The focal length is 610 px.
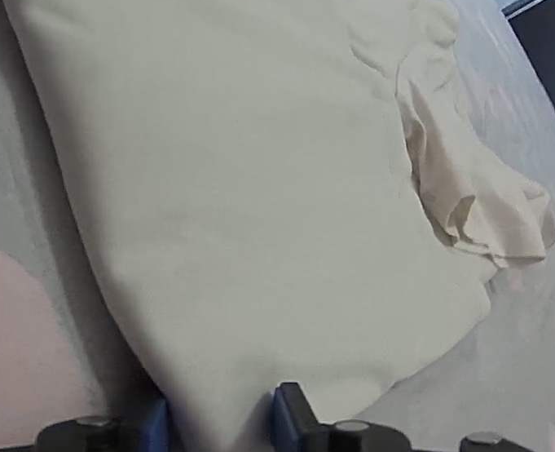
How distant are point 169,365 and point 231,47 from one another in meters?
0.11

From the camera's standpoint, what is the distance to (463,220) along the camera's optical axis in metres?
0.32

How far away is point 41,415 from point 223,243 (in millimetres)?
64

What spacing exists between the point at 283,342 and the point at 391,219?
91 mm

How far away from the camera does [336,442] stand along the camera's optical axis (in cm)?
9.8

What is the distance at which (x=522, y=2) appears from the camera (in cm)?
233.0

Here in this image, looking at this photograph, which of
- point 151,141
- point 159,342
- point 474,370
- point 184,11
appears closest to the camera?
point 159,342

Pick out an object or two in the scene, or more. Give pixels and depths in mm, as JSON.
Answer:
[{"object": "cream garment", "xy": [238, 127], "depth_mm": 183}]

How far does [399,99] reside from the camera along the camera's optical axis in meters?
0.32

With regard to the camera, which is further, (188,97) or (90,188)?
(188,97)

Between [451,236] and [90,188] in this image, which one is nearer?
[90,188]

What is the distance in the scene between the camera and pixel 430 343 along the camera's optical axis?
219 mm

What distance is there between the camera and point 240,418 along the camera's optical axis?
0.13 metres

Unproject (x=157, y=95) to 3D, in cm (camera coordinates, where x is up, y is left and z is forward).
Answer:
(3.6, 3.2, 16.3)

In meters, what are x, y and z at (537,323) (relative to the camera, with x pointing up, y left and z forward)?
(-0.077, -0.213, 0.464)

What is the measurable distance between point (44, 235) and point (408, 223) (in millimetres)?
149

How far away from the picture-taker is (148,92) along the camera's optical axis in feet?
0.53

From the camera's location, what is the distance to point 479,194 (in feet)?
1.28
